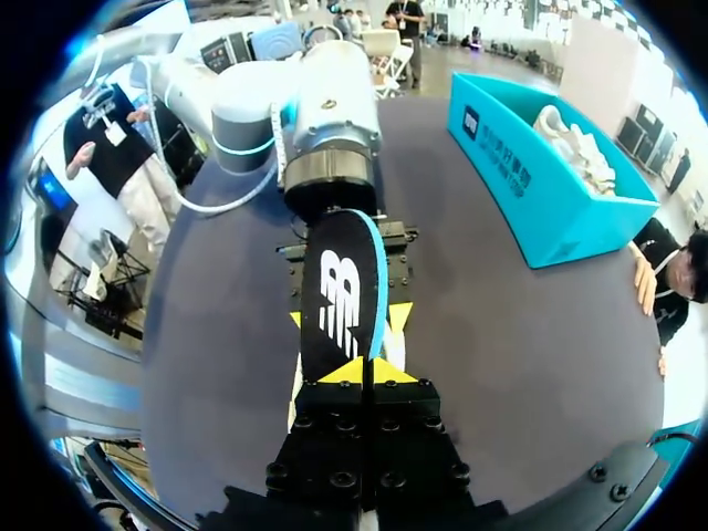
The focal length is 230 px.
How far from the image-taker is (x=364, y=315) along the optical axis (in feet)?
0.389

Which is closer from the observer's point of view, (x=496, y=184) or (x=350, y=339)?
(x=350, y=339)

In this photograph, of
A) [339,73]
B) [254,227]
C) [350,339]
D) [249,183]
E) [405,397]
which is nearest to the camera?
[405,397]

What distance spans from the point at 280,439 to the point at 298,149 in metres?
0.313

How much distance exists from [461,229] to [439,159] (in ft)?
0.536

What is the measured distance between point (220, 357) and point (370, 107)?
1.131 feet

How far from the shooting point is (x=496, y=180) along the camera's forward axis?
0.299 m

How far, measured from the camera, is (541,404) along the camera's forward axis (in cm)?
17.8

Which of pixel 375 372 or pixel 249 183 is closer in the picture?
pixel 375 372

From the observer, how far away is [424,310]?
25.0 cm

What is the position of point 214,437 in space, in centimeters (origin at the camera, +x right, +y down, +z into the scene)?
(-19.7, 20.9, 18.8)

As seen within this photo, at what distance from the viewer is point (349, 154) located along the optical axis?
143 mm

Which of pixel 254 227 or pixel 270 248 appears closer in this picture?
pixel 270 248

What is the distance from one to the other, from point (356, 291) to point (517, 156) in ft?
0.902

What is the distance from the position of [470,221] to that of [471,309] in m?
0.129

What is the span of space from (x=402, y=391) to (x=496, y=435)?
0.196 m

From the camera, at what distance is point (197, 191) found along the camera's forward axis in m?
0.424

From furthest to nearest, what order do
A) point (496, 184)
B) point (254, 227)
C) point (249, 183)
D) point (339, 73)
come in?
point (249, 183)
point (254, 227)
point (496, 184)
point (339, 73)

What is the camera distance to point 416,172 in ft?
1.176

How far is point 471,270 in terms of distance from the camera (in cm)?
26.6

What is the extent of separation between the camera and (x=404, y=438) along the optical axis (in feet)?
0.198

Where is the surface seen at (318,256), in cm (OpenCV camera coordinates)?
(-3.2, -1.0, 14.4)

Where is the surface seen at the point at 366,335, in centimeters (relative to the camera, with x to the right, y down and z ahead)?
(-0.1, 3.2, 11.6)
